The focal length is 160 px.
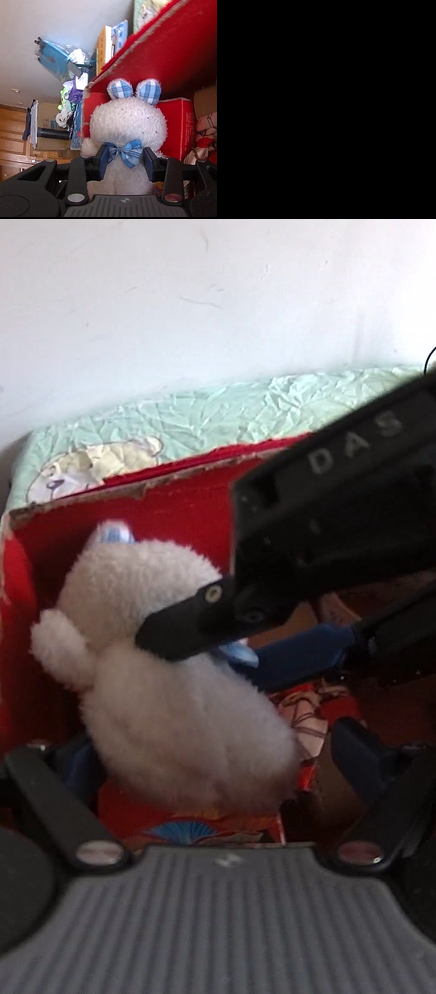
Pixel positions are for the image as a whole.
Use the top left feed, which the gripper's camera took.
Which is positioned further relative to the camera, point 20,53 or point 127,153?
point 20,53

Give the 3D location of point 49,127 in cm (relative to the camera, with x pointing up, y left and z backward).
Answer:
(-14.0, 44.3, -116.8)

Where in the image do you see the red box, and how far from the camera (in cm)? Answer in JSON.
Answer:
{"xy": [181, 38], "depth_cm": 12.2}

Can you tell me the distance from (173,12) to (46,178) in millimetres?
130

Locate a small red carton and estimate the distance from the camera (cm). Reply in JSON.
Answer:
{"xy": [178, 125], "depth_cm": 17.3}

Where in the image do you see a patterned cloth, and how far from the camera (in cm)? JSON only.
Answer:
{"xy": [212, 134], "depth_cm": 14.7}

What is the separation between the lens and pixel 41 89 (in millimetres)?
1460

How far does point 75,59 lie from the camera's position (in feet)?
2.491

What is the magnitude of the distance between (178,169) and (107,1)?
2.001 feet

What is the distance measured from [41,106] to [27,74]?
0.277 metres

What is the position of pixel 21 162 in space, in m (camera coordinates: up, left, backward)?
(-0.809, 1.356, -2.193)

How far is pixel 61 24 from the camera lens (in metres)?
0.648

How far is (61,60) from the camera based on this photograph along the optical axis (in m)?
0.789

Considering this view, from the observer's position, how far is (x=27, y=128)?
130.2 cm

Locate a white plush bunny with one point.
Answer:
[127,120]

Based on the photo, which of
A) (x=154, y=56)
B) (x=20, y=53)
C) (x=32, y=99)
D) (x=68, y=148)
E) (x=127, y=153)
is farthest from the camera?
(x=32, y=99)

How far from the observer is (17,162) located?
2.167 metres

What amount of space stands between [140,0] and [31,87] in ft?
4.303

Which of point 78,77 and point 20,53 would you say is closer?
point 78,77

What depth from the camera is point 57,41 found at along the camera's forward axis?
770 mm

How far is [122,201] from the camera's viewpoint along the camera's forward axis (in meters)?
0.055
